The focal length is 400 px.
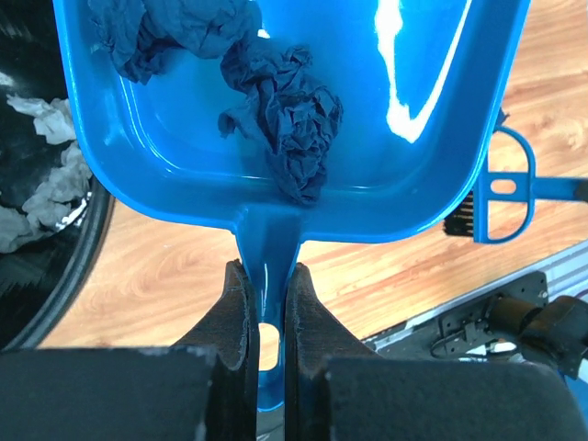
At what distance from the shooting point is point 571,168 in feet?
2.048

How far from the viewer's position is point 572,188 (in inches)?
12.20

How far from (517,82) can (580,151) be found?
0.168 m

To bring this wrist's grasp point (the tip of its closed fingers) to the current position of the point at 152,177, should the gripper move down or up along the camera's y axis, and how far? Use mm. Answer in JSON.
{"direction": "up", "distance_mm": 33}

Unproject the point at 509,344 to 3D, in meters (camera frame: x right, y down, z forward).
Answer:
(0.325, 0.187, 0.608)

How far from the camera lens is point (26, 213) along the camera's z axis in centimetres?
35.5

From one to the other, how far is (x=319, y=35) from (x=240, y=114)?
3.3 cm

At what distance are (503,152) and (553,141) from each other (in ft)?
0.327

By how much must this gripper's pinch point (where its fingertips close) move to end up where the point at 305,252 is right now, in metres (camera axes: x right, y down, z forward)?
(0.021, 0.019, 0.331)

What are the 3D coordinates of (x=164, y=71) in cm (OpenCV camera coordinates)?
(-4.0, -4.7, 12.2)

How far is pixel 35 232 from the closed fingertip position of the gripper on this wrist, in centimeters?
30.8

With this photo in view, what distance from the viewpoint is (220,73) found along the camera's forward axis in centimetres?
12.2

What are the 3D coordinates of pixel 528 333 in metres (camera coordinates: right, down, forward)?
(0.290, 0.140, 0.499)

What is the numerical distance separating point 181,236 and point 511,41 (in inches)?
14.80

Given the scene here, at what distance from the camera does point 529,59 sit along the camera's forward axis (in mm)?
566

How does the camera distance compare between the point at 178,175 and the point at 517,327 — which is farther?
the point at 517,327

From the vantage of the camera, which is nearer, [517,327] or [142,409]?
[142,409]

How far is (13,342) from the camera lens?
0.148 m

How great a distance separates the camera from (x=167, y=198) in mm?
123

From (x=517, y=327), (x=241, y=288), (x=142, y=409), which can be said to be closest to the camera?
(x=142, y=409)

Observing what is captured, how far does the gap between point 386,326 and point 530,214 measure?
0.255m

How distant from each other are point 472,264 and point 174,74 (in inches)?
21.73

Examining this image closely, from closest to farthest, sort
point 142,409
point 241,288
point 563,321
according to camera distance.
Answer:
point 142,409, point 241,288, point 563,321

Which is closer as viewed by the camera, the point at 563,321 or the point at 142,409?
the point at 142,409

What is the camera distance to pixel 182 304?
1.424ft

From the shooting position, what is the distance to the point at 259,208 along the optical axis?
12.5cm

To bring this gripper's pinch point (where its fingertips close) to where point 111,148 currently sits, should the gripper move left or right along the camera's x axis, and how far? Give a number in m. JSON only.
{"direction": "left", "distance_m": 0.049}
